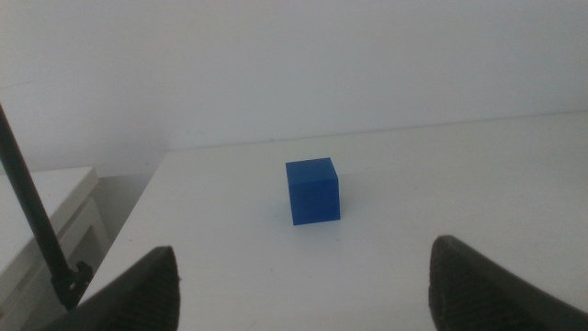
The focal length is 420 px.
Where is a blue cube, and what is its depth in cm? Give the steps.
Pixel: (313, 180)
Endpoints: (310, 159), (317, 222)
Apparent size = sqrt((317 - 310)^2 + (222 - 159)^2) = 63 px
Actual size ≈ 6.7 cm
Distance = focal length * actual size / apparent size = 420 * 6.7 / 63 = 44.7 cm
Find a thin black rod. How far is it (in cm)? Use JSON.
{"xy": [13, 161], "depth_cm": 38.2}
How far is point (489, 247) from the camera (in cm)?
38.2
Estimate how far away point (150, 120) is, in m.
0.623
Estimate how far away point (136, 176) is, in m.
0.664
